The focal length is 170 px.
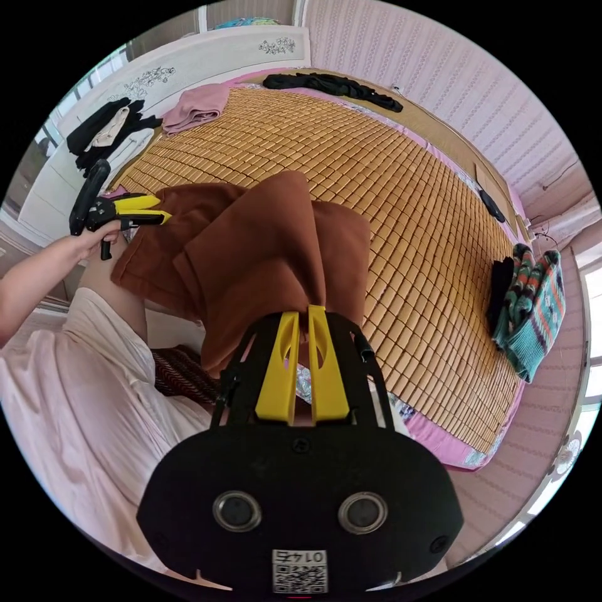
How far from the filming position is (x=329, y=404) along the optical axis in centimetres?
6.2

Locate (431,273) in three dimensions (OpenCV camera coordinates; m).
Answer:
(0.256, -0.069, 0.289)

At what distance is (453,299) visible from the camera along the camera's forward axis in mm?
285

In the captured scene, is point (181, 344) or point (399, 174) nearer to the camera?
point (399, 174)

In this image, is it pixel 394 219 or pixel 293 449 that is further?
pixel 394 219

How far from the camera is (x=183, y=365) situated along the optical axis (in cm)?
47.5

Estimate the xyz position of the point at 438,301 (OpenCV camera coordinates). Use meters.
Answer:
(0.264, -0.015, 0.282)

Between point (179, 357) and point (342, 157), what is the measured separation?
2.496ft

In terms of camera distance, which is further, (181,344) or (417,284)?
(181,344)

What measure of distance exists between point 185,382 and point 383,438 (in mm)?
515

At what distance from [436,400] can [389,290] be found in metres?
0.24

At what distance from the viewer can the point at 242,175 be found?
0.954ft

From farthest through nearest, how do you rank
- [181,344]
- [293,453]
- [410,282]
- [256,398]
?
[181,344] > [410,282] > [256,398] > [293,453]

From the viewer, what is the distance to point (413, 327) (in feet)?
0.89

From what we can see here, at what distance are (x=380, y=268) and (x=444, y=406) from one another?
0.31 metres

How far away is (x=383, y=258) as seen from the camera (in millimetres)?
284

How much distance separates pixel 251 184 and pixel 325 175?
0.511 ft

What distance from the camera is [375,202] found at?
1.010 feet

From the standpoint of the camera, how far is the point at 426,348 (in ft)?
0.88

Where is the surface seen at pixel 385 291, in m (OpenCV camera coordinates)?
(0.140, -0.028, 0.276)

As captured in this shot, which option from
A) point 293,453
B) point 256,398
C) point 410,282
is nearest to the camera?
point 293,453

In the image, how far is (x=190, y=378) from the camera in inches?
17.01

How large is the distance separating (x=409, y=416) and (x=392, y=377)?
0.09 metres
